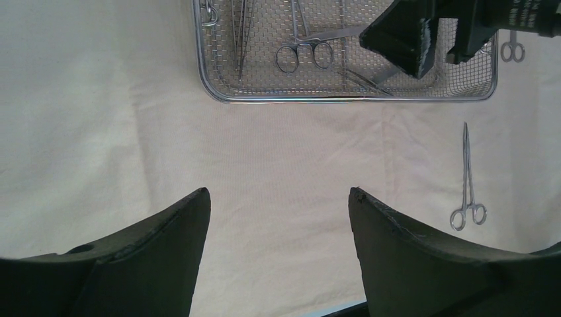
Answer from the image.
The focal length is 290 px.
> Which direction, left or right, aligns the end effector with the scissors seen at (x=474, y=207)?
Right.
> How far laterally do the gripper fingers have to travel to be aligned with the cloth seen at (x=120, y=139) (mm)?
Left 153 millimeters.
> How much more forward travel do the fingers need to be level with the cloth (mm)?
About 107 millimeters.
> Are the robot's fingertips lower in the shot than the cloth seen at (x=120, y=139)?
Yes.
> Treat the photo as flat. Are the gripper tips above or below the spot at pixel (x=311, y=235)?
Above.
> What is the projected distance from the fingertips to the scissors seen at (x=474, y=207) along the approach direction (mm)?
About 137 millimeters.
